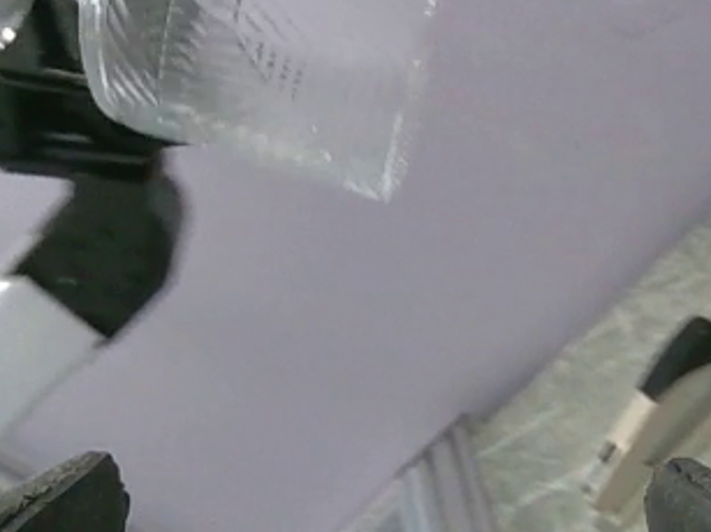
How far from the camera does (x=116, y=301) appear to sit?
0.424 meters

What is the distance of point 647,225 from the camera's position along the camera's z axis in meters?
0.768

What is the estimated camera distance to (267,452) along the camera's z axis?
2.780ft

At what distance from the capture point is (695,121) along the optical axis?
0.734 metres

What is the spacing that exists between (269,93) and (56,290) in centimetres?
25.0

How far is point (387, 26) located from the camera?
0.648 feet

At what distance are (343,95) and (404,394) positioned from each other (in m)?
0.644

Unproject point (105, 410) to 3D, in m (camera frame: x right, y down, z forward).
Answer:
(-0.222, 0.130, 0.820)

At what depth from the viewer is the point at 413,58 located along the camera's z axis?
0.198 metres

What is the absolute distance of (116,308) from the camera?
425mm

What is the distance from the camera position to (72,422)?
824 mm

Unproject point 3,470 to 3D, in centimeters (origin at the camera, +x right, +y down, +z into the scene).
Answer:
(-31.7, 18.6, 82.8)

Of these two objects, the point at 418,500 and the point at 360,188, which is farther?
the point at 418,500

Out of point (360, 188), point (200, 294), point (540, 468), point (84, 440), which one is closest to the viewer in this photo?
point (360, 188)

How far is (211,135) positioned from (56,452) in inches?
27.11

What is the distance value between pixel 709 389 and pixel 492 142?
0.268 metres

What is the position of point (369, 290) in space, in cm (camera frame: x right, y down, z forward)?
(1.3, 2.2, 78.4)

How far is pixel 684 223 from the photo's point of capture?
30.21 inches

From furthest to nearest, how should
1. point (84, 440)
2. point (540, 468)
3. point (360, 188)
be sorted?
1. point (84, 440)
2. point (540, 468)
3. point (360, 188)

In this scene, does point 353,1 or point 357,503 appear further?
point 357,503

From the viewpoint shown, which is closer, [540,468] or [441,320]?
[540,468]

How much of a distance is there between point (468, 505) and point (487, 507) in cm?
2.3

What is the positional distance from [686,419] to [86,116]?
41.4 centimetres
